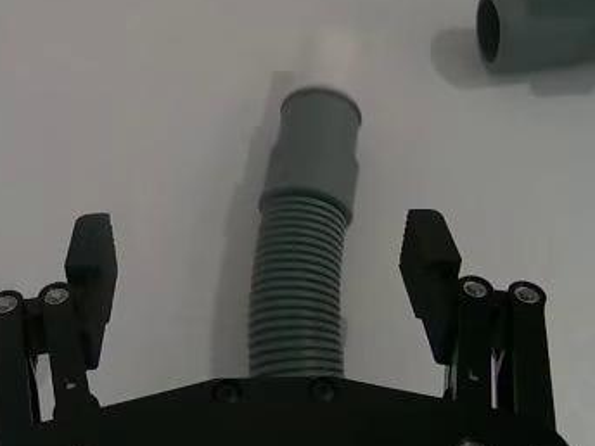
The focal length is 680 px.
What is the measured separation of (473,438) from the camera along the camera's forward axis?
0.358 ft

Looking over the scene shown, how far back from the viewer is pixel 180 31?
0.919ft

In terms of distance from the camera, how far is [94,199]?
243 millimetres

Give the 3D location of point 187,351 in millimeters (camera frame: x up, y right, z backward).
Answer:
(-40, -35, -218)

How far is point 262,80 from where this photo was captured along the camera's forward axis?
268 mm

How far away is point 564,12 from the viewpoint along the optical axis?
9.79 inches

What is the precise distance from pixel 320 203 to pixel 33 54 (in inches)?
5.95

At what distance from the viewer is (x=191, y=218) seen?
9.46 inches

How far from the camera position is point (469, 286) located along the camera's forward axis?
0.152 metres

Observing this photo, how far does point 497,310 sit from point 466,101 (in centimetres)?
13.5

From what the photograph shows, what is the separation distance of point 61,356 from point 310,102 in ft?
0.428

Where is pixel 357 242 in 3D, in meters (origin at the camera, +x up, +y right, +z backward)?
(-0.006, 0.020, -0.234)

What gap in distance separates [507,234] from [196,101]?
0.124m

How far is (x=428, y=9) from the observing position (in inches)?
11.27

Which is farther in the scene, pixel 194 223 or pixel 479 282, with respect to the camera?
pixel 194 223

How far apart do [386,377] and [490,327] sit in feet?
0.239

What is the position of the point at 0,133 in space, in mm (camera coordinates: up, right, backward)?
(35, -116, -256)

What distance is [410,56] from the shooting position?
0.901 ft

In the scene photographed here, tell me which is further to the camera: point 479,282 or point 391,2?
point 391,2

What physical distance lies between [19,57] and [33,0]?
1.35 inches
